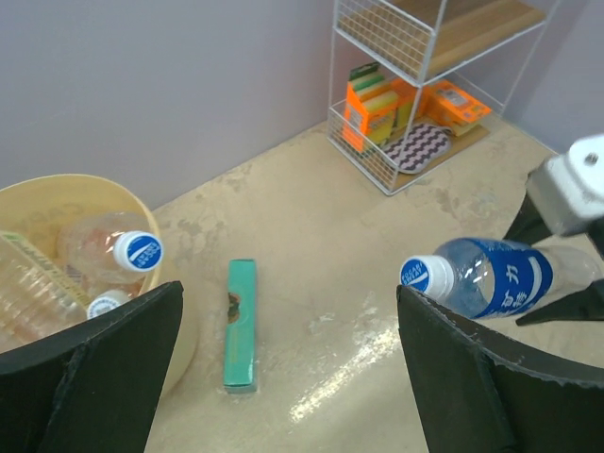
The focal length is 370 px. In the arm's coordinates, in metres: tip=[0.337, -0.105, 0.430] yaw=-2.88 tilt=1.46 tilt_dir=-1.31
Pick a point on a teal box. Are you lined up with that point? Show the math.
Teal box: at (240, 339)
Where the gripper would land if lowered vertically: (305, 427)
Error right in the image ≈ -0.089 m
Error up in the image ≈ 0.104 m
Image right, in the arm's axes = (cos(yaw), sin(yaw)) = (cos(-2.88), sin(-2.88)) = (-0.966, -0.259)
Image up, in the arm's axes = (-sin(yaw), cos(yaw)) = (0.259, -0.966)
Move = error right × image right + error up × image up = -0.089 × (-0.966, -0.259) + 0.104 × (0.259, -0.966) = (0.113, -0.077) m
Target = tip + move = (0.337, -0.105) + (0.113, -0.077) = (0.450, -0.182) m
Length of the move = √(0.113² + (-0.077)²) = 0.137 m
Lined up (within 0.02 m)? 0.137 ≥ 0.02, so no
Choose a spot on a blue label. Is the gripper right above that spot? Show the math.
Blue label: at (523, 273)
Where the gripper would land if lowered vertically: (305, 427)
Error right in the image ≈ 0.161 m
Error up in the image ≈ 0.057 m
Image right, in the arm's axes = (cos(yaw), sin(yaw)) = (cos(-2.88), sin(-2.88)) = (-0.966, -0.259)
Image up, in the arm's axes = (-sin(yaw), cos(yaw)) = (0.259, -0.966)
Move = error right × image right + error up × image up = 0.161 × (-0.966, -0.259) + 0.057 × (0.259, -0.966) = (-0.141, -0.097) m
Target = tip + move = (0.337, -0.105) + (-0.141, -0.097) = (0.196, -0.202) m
Length of the move = √((-0.141)² + (-0.097)²) = 0.171 m
Lined up (within 0.02 m)? 0.171 ≥ 0.02, so no
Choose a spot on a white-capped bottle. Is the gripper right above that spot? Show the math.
White-capped bottle: at (477, 277)
Where the gripper would land if lowered vertically: (305, 427)
Error right in the image ≈ 0.122 m
Error up in the image ≈ 0.049 m
Image right, in the arm's axes = (cos(yaw), sin(yaw)) = (cos(-2.88), sin(-2.88)) = (-0.966, -0.259)
Image up, in the arm's axes = (-sin(yaw), cos(yaw)) = (0.259, -0.966)
Move = error right × image right + error up × image up = 0.122 × (-0.966, -0.259) + 0.049 × (0.259, -0.966) = (-0.105, -0.079) m
Target = tip + move = (0.337, -0.105) + (-0.105, -0.079) = (0.232, -0.184) m
Length of the move = √((-0.105)² + (-0.079)²) = 0.131 m
Lined up (within 0.02 m)? 0.131 ≥ 0.02, so no
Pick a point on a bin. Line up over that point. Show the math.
Bin: at (36, 207)
Where the gripper would land if lowered vertically: (305, 427)
Error right in the image ≈ -0.311 m
Error up in the image ≈ 0.204 m
Image right, in the arm's axes = (cos(yaw), sin(yaw)) = (cos(-2.88), sin(-2.88)) = (-0.966, -0.259)
Image up, in the arm's axes = (-sin(yaw), cos(yaw)) = (0.259, -0.966)
Move = error right × image right + error up × image up = -0.311 × (-0.966, -0.259) + 0.204 × (0.259, -0.966) = (0.353, -0.117) m
Target = tip + move = (0.337, -0.105) + (0.353, -0.117) = (0.690, -0.222) m
Length of the move = √(0.353² + (-0.117)²) = 0.372 m
Lined up before the move (within 0.02 m)? 0.372 ≥ 0.02, so no
